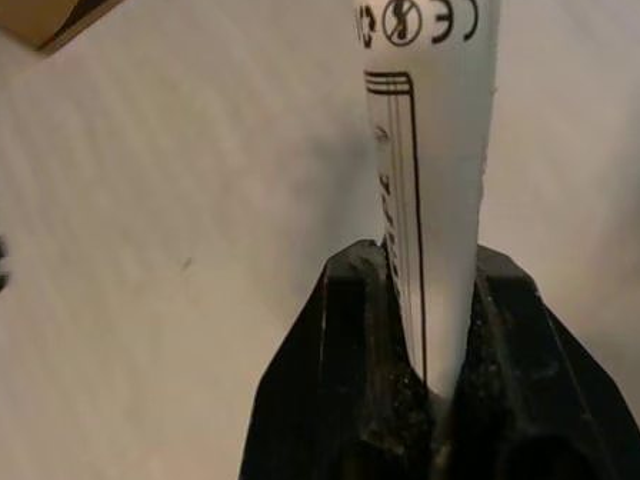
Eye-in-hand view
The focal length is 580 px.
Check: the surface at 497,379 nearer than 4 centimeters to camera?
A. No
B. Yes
A.
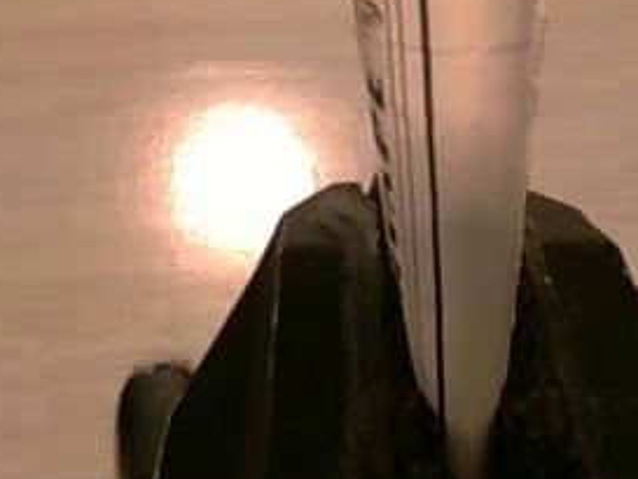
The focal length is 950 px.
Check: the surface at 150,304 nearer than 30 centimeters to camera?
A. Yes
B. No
B.
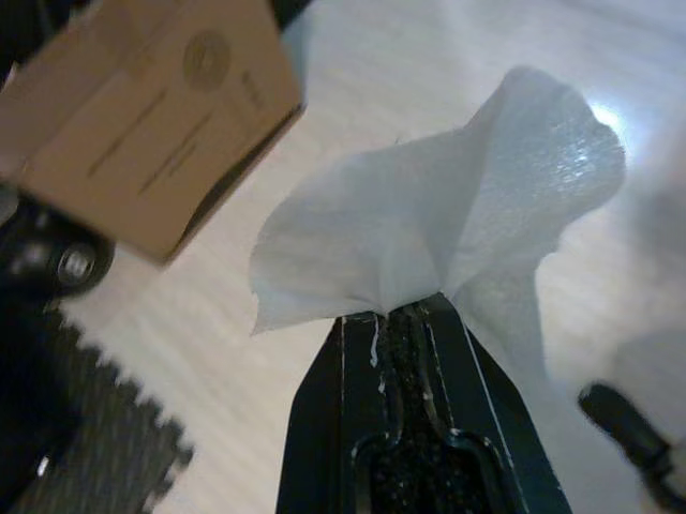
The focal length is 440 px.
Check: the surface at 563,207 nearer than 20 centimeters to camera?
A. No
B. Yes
B.
